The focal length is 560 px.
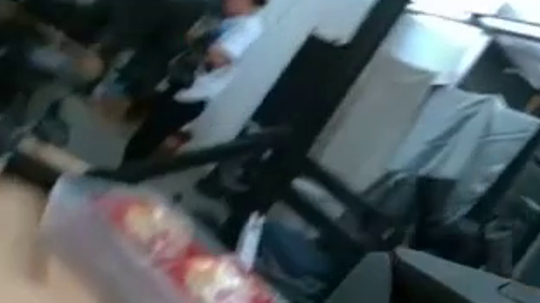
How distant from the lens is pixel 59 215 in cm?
64.3

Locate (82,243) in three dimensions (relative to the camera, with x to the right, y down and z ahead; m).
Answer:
(-0.199, 0.100, 0.624)

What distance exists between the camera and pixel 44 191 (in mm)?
791

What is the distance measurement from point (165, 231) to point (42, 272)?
0.140 meters

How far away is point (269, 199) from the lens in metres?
0.896

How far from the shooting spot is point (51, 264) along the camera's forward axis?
0.614 m

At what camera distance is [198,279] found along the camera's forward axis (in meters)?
0.605

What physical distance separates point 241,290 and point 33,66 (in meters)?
0.369

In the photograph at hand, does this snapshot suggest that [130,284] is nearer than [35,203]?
Yes

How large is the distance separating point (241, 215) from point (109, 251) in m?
0.315

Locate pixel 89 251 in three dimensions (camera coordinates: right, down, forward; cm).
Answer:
(-19.0, 10.8, 61.7)

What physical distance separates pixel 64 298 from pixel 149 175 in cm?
28.0

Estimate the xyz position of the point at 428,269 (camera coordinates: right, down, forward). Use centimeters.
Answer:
(2.5, 1.9, 8.7)

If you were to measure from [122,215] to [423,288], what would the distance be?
23.57 inches

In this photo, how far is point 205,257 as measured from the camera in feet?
2.206

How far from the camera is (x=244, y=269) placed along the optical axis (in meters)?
0.712

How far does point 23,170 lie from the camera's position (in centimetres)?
77.5

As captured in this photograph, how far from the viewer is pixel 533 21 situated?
4.021 m

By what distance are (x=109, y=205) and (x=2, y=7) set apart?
0.266 metres
